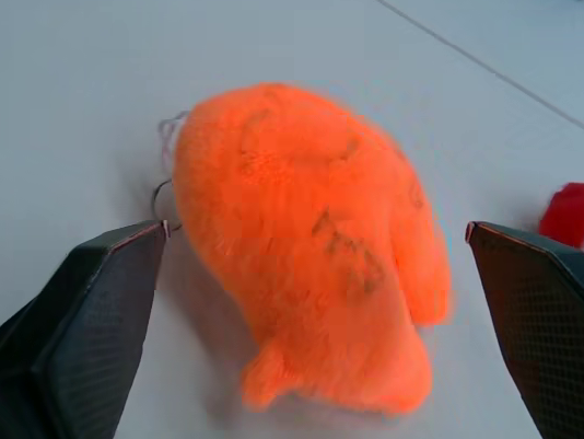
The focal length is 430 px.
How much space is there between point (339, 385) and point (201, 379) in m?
0.04

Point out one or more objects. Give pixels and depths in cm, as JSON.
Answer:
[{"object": "bright orange rounded plush toy", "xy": [316, 280], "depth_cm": 10.7}]

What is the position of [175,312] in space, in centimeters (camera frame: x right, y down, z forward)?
(-3.7, 2.9, 13.6)

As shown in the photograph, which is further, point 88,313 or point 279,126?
point 279,126

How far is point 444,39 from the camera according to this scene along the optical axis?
31.4cm

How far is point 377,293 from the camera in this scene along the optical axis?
107mm

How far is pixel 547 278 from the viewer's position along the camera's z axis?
0.238 ft

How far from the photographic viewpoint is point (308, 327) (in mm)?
106

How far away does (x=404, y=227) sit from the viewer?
0.13 m

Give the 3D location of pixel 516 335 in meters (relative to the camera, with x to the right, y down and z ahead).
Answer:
(0.043, 0.022, 0.083)

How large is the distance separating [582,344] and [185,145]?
0.324ft

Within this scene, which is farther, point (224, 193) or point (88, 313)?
point (224, 193)

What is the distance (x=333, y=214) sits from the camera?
110 millimetres

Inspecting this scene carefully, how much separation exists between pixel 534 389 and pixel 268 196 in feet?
0.23

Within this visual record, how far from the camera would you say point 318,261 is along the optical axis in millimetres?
107

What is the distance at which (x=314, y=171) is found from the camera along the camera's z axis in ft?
0.38

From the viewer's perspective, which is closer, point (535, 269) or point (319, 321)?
point (535, 269)

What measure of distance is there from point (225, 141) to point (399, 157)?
0.06m
